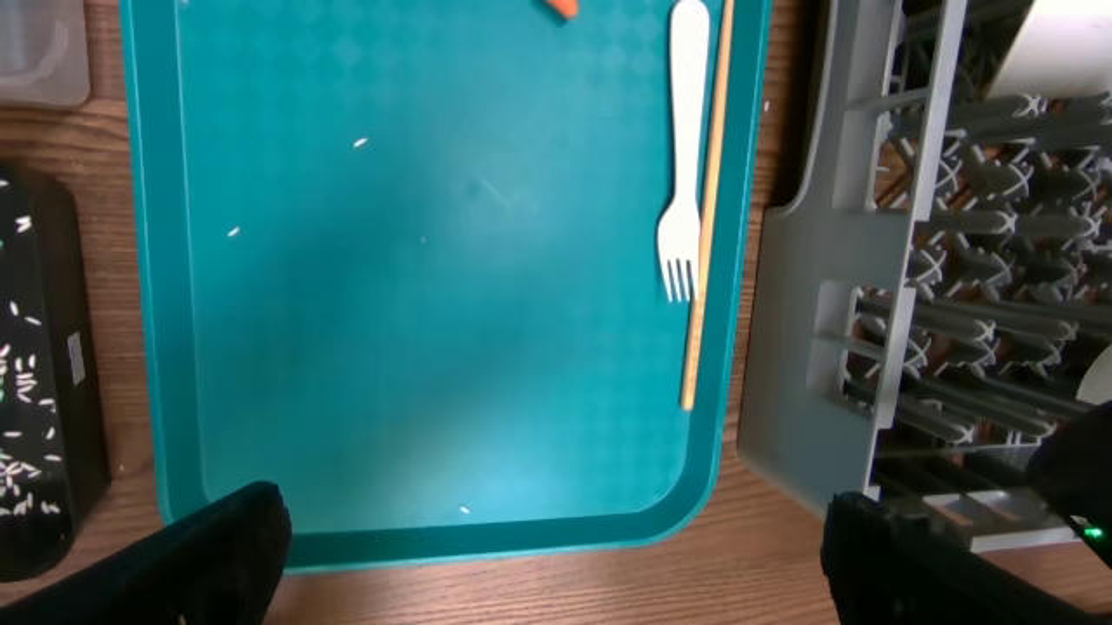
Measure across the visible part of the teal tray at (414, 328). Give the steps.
Physical span ≈ 30.2 cm
Edges: (143, 285), (739, 285)
Span in the image = 739 − 143 = 596 px
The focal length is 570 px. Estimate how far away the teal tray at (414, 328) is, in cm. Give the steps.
Distance = focal length × physical span / span in the image = 570 × 30.2 / 596 = 28.9 cm
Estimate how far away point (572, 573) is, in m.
0.356
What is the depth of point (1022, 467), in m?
0.360
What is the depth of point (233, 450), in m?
0.293
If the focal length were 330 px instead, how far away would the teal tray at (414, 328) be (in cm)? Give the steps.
Distance = focal length × physical span / span in the image = 330 × 30.2 / 596 = 16.7 cm
